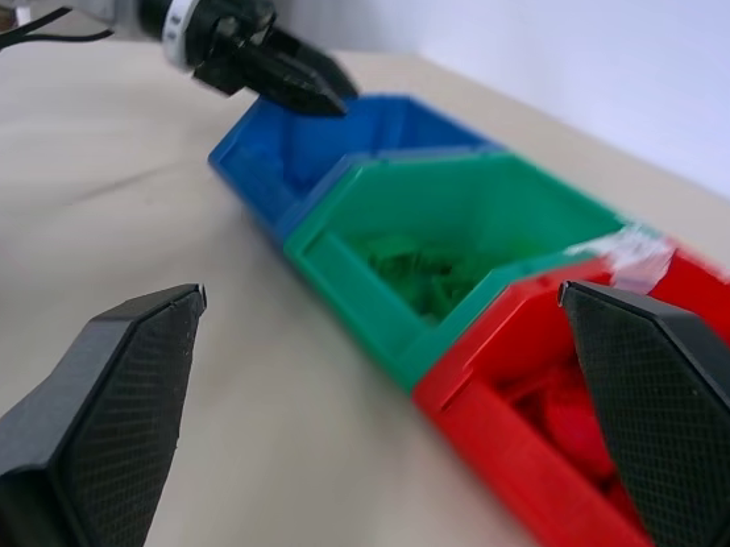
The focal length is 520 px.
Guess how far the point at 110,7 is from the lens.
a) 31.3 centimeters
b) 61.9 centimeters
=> a) 31.3 centimeters
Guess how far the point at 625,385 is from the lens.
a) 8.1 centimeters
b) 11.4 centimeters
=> a) 8.1 centimeters
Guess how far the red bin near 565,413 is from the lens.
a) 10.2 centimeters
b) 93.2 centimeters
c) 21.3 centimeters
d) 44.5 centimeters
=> c) 21.3 centimeters
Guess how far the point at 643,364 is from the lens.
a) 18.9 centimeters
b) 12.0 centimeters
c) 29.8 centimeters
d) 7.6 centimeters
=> d) 7.6 centimeters
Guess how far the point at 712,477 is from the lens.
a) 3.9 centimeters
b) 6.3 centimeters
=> b) 6.3 centimeters
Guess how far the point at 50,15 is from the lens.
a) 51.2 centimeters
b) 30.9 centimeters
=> b) 30.9 centimeters
